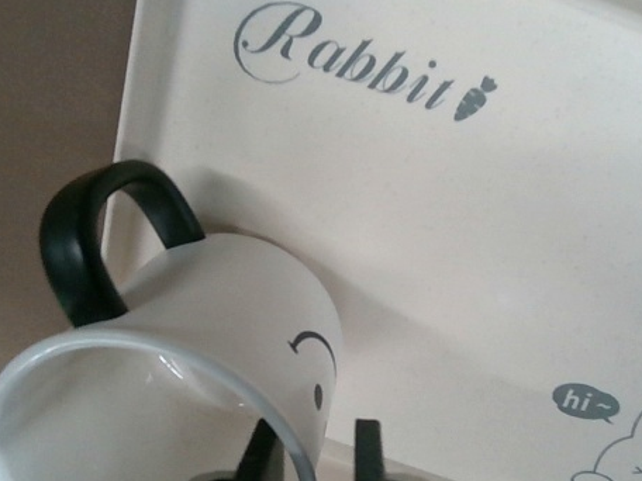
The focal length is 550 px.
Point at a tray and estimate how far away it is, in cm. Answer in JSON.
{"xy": [525, 159], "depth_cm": 18.7}
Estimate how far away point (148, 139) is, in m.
0.198
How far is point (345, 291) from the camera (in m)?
0.214
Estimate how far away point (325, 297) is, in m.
0.208
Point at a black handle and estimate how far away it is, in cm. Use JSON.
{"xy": [85, 290], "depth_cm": 13.9}
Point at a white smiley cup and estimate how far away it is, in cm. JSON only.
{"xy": [144, 400], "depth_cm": 20.1}
